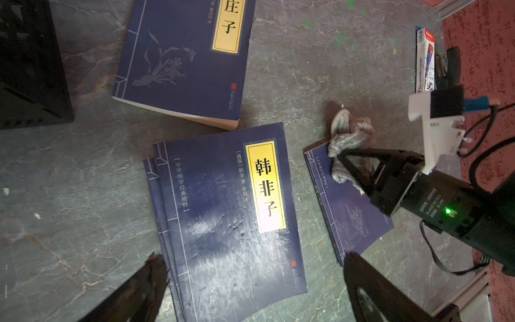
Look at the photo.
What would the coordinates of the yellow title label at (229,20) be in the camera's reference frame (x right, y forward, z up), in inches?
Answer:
[-1.3, 8.8, 6.3]
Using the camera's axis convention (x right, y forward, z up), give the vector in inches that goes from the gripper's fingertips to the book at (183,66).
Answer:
[-3.2, 4.4, 5.9]
